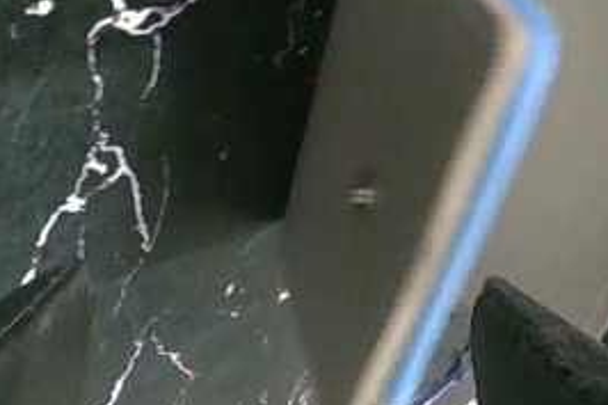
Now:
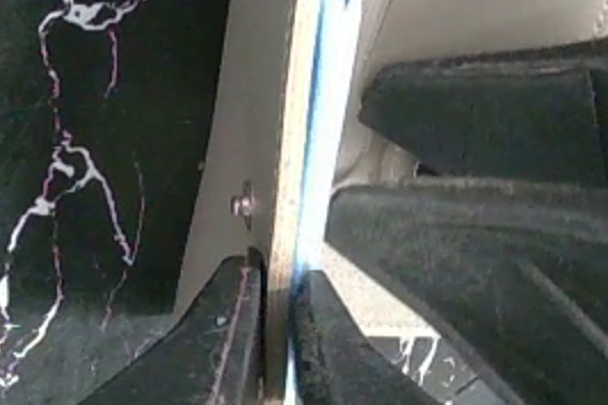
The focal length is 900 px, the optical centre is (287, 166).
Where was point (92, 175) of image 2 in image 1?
[122, 171]
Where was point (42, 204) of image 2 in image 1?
[73, 201]
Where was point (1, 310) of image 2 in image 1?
hidden
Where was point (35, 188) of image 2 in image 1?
[68, 187]
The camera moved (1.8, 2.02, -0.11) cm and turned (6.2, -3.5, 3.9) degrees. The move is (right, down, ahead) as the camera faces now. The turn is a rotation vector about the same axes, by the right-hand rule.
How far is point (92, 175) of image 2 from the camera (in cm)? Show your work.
In image 1: (122, 171)
Lens distortion: small
Without the rotation = (122, 171) rotated by (-6.2, 3.5, -3.9) degrees = (181, 278)
Shift in y = 278 − 175 = 103 px
Pixels from centre = 278 − 166 = 112 px
Depth = (focal length × move down − pixels from centre × move ahead) / shift = (900 × 2.02 − 112 × (-0.11)) / 103 = (1818 − (-12.32)) / 103 = 1830.32 / 103 = 17.8 cm
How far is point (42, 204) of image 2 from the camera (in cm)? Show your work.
In image 1: (73, 201)
Lens distortion: small
Without the rotation = (73, 201) rotated by (-6.2, 3.5, -3.9) degrees = (135, 311)
Shift in y = 311 − 204 = 107 px
Pixels from centre = 311 − 166 = 145 px
Depth = (focal length × move down − pixels from centre × move ahead) / shift = (900 × 2.02 − 145 × (-0.11)) / 107 = (1818 − (-15.95)) / 107 = 1833.95 / 107 = 17.1 cm
